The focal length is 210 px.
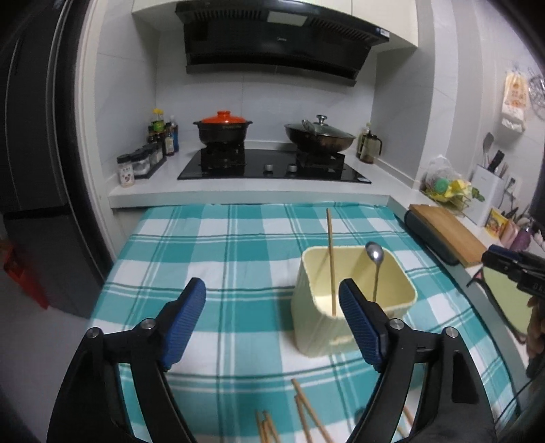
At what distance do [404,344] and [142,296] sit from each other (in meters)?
0.417

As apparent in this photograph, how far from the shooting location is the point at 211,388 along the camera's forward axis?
0.220m

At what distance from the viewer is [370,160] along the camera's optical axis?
107.8 centimetres

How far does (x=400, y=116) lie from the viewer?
2.678 feet

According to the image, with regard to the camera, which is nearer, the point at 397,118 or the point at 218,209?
the point at 218,209

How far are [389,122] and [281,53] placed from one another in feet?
2.180

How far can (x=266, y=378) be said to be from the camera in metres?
0.244

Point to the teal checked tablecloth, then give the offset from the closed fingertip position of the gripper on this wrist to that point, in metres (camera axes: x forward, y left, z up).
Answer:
[238, 245], offset (0.360, 0.075, -0.012)

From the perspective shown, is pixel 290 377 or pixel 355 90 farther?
pixel 355 90

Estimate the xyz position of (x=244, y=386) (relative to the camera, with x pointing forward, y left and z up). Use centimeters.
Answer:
(23.0, 3.6, -22.5)

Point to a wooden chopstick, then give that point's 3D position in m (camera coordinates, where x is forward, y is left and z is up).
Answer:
(330, 251), at (0.312, -0.092, -0.040)

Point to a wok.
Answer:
[320,134]

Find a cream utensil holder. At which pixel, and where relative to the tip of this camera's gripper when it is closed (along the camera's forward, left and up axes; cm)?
(317, 327), offset (10.1, -5.7, -9.0)

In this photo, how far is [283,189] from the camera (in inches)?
25.49

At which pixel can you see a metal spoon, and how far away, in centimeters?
(375, 254), 30.9 centimeters

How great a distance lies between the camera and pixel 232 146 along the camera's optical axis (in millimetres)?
816

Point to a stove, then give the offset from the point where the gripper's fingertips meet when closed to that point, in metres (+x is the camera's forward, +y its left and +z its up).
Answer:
(273, 166), offset (0.687, -0.009, 0.269)

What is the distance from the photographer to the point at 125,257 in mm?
412

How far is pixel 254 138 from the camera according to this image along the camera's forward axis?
1.089 metres

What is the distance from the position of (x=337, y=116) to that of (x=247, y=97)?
1.692 ft

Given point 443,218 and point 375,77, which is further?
point 375,77

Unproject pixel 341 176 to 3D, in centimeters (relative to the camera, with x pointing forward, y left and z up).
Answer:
(78.7, -27.9, 19.4)

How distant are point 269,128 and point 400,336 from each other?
45.59 inches
